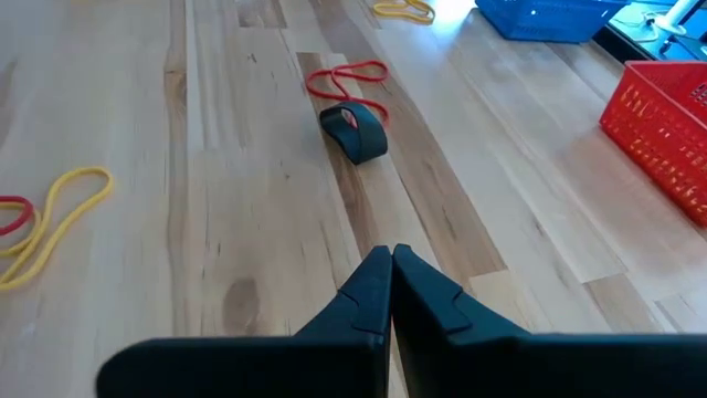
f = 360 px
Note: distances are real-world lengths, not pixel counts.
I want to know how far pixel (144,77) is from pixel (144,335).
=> about 188 mm
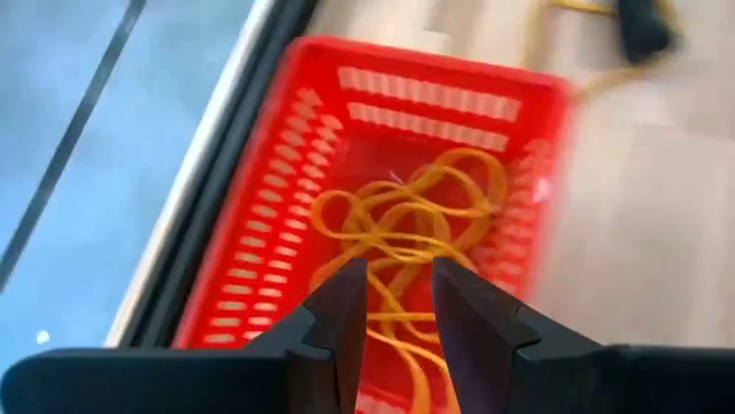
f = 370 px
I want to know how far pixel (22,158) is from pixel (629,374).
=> about 1458 mm
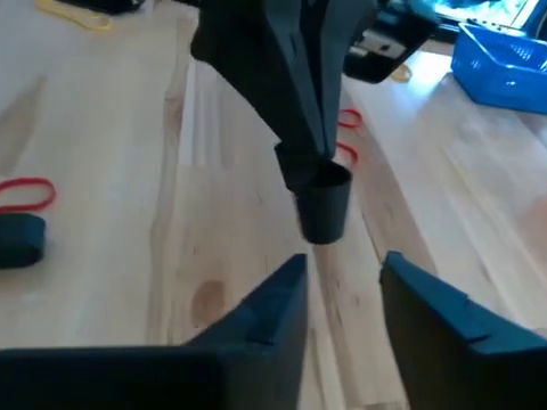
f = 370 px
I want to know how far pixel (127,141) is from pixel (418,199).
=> about 228 mm
